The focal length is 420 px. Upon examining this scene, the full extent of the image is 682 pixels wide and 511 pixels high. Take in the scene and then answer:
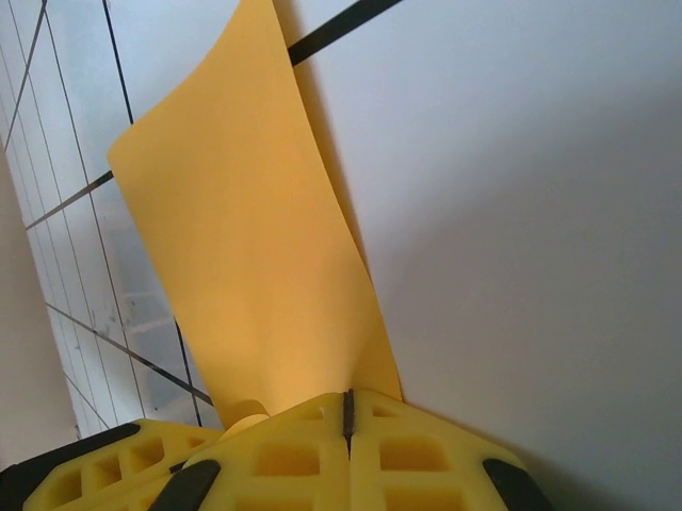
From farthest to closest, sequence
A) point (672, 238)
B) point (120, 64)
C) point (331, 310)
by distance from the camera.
point (120, 64)
point (331, 310)
point (672, 238)

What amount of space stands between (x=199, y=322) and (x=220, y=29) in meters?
0.093

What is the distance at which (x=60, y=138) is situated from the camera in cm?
27.2

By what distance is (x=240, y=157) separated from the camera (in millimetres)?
104

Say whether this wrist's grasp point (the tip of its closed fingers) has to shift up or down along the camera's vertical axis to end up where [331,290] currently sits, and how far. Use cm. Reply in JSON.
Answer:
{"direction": "up", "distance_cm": 2.8}

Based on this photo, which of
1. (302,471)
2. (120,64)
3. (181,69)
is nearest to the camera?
(302,471)

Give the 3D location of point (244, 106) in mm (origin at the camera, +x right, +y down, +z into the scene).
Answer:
(-22, -36, 98)

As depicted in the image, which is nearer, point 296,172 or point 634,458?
point 634,458

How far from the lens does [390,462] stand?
7.2 cm

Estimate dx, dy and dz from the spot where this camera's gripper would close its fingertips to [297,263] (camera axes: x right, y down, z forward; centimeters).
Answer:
(-1.2, -3.4, 0.5)

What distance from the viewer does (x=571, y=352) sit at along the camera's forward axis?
57 mm

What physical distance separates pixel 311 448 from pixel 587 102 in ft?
0.210

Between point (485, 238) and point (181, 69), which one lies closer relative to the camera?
point (485, 238)

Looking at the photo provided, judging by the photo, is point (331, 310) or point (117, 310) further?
point (117, 310)

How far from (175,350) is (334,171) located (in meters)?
0.137

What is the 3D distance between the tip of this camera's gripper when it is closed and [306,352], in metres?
0.020

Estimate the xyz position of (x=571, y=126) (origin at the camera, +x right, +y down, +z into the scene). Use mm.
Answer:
(28, -16, 51)

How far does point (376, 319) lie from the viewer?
84 millimetres

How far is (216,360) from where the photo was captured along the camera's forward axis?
14.6 cm

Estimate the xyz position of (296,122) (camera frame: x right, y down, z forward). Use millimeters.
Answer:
(-9, -28, 86)

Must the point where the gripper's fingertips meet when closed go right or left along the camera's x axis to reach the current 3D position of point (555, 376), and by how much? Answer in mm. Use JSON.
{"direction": "right", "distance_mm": 29}

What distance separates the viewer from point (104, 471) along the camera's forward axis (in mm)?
132

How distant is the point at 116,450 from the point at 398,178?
128 millimetres

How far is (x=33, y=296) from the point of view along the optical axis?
1.895 ft

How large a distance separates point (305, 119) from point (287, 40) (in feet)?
0.058

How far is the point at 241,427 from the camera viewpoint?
143 mm

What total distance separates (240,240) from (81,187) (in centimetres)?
19.7
